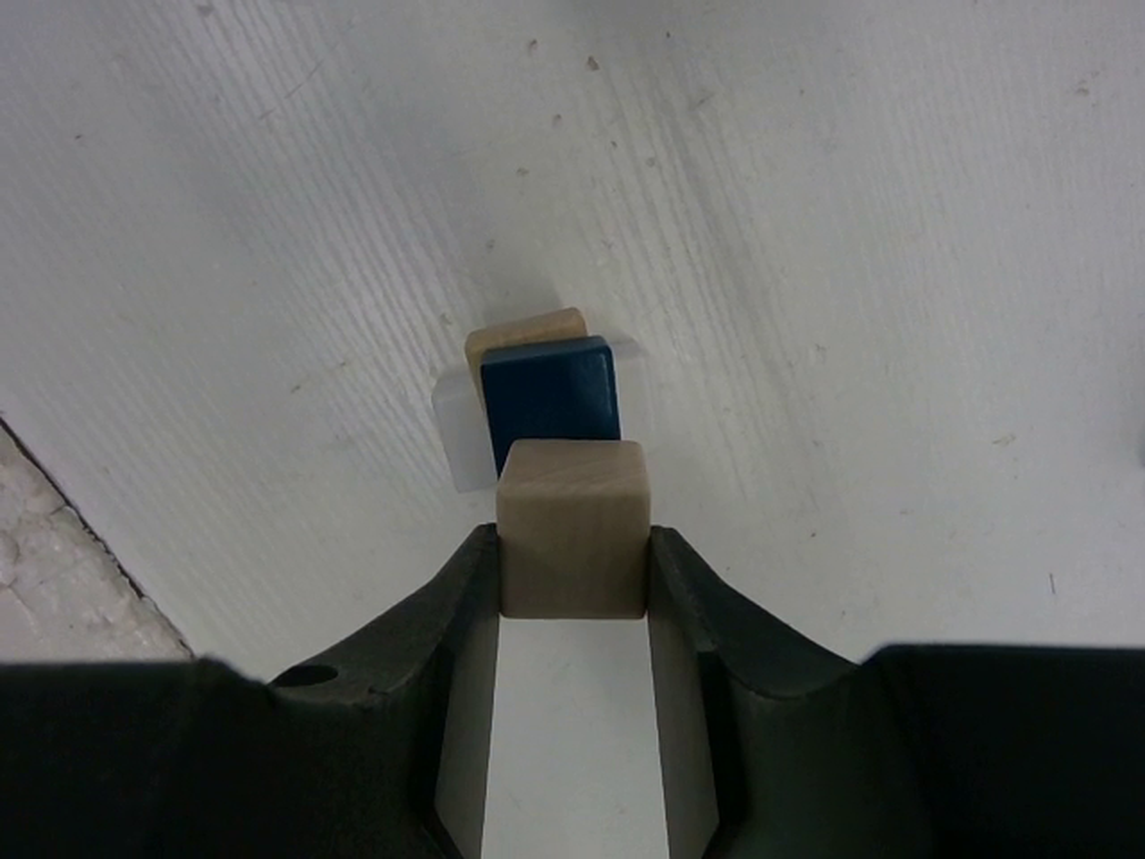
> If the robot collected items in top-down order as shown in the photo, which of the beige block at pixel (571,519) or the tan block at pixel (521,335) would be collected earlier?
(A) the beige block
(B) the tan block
B
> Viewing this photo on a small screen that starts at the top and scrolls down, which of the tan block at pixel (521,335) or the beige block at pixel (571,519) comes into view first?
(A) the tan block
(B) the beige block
A
